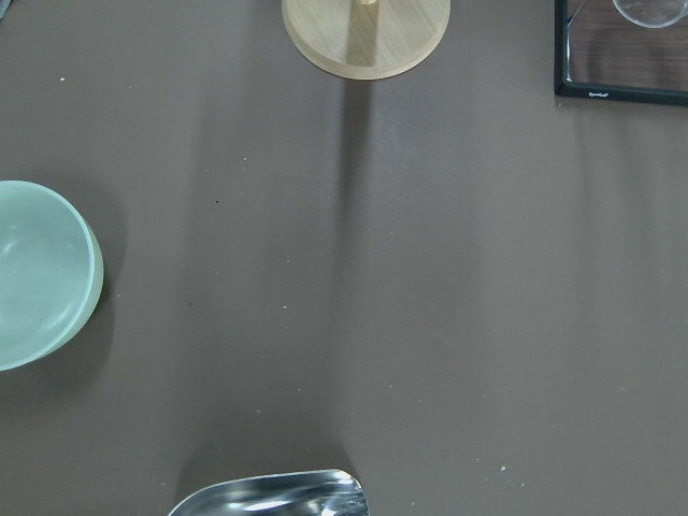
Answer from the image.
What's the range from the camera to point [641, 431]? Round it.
about 0.38 metres
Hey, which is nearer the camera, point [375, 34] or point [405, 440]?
point [405, 440]
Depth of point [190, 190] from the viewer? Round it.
about 0.42 metres
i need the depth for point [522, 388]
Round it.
about 0.38 metres
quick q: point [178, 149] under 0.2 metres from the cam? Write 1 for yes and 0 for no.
0
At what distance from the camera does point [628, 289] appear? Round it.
about 0.40 metres
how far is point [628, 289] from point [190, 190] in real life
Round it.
about 0.37 metres
